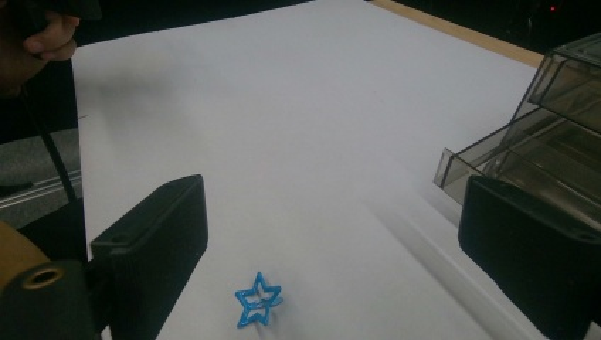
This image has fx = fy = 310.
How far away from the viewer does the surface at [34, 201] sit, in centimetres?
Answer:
115.1
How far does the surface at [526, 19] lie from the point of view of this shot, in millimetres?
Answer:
1587
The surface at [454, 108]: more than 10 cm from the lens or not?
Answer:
yep
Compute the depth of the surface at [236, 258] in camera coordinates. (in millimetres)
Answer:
201
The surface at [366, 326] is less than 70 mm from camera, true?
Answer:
nope
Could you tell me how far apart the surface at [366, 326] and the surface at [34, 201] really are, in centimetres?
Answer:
142.8
